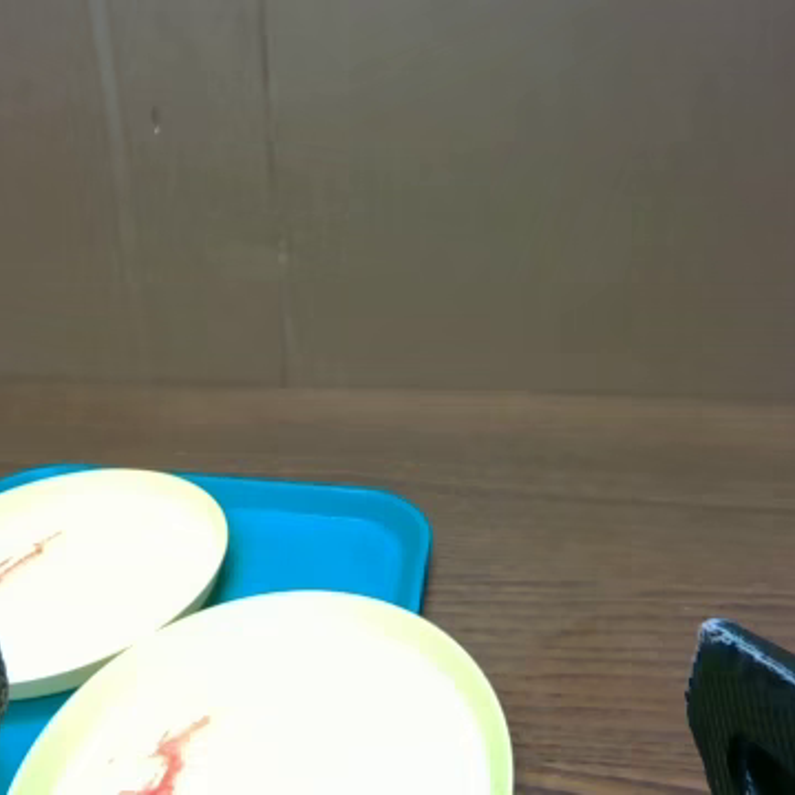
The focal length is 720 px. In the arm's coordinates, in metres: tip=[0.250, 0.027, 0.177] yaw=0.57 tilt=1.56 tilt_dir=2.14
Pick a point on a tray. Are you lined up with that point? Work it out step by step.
Tray: pixel (321, 537)
Where the gripper would land, going straight down: below the picture
Gap right in the picture ≈ -0.022 m
Gap up in the picture ≈ 0.280 m
Picture right, in the arm's axes = (cos(yaw), sin(yaw)) = (cos(0.57), sin(0.57)) = (0.842, 0.540)
Picture up, in the arm's axes = (-sin(yaw), cos(yaw)) = (-0.540, 0.842)
Move = gap right × picture right + gap up × picture up = -0.022 × (0.842, 0.540) + 0.280 × (-0.540, 0.842) = (-0.170, 0.224) m
Target = tip + move = (0.250, 0.027) + (-0.170, 0.224) = (0.080, 0.251) m
Length of the move = √((-0.170)² + 0.224²) = 0.281 m
Lined up (within 0.02 m)? 0.281 ≥ 0.02, so no
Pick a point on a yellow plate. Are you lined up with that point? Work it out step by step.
Yellow plate: pixel (301, 692)
Where the gripper would land, going straight down: below the picture
Gap right in the picture ≈ -0.027 m
Gap up in the picture ≈ 0.156 m
Picture right, in the arm's axes = (cos(yaw), sin(yaw)) = (cos(0.57), sin(0.57)) = (0.842, 0.540)
Picture up, in the arm's axes = (-sin(yaw), cos(yaw)) = (-0.540, 0.842)
Move = gap right × picture right + gap up × picture up = -0.027 × (0.842, 0.540) + 0.156 × (-0.540, 0.842) = (-0.107, 0.117) m
Target = tip + move = (0.250, 0.027) + (-0.107, 0.117) = (0.143, 0.144) m
Length of the move = √((-0.107)² + 0.117²) = 0.159 m
Lined up (within 0.02 m)? 0.159 ≥ 0.02, so no
